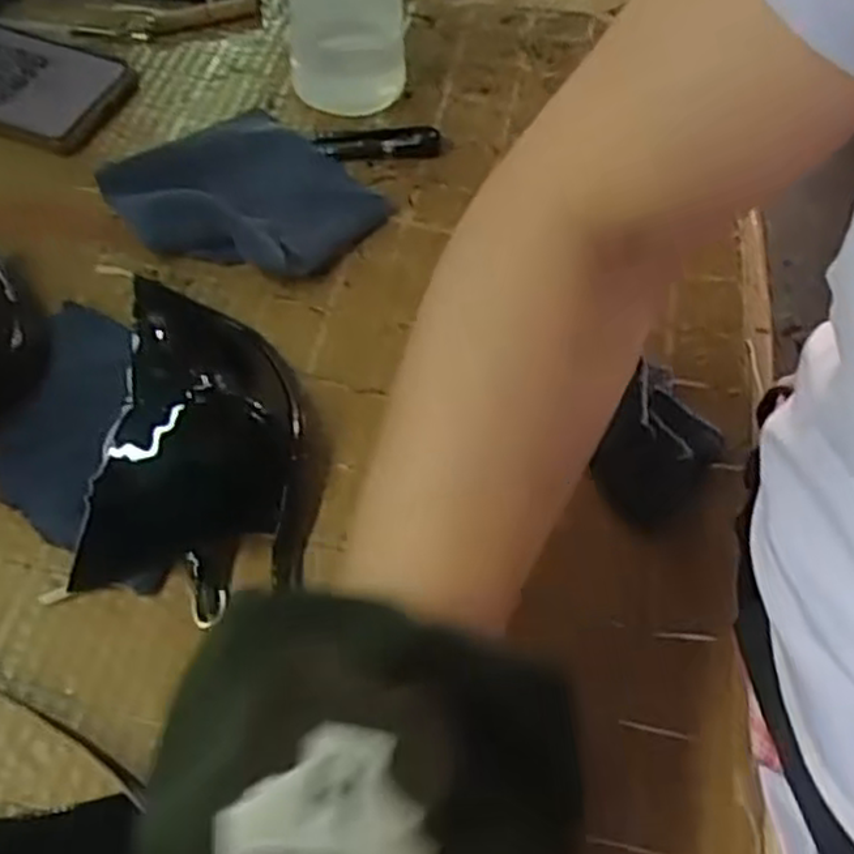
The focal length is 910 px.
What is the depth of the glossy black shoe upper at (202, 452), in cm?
37.8
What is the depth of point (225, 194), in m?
0.458
